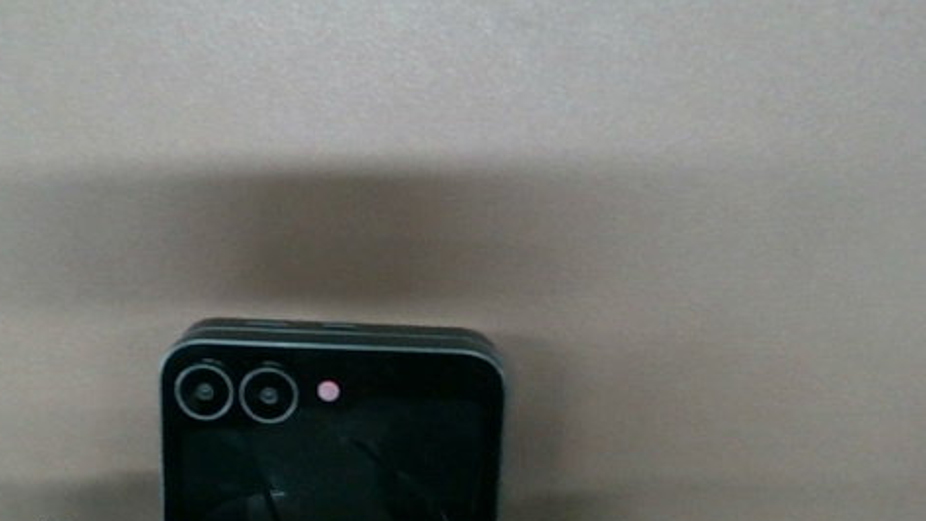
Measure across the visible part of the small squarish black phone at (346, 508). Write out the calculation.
Physical span: about 6.8 cm
Edge pixels: (165, 501), (493, 515)
Apparent span = sqrt((493 - 165)^2 + (515 - 501)^2) = 328 px
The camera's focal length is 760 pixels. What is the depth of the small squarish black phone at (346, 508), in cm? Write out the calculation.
Distance from the camera = focal length * physical span / apparent span = 760 * 6.8 / 328 = 15.8 cm
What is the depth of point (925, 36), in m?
0.147
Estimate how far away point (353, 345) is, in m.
0.150
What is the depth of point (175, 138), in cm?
15.7
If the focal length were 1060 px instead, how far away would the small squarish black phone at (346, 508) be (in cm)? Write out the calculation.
Distance from the camera = focal length * physical span / apparent span = 1060 * 6.8 / 328 = 22.0 cm
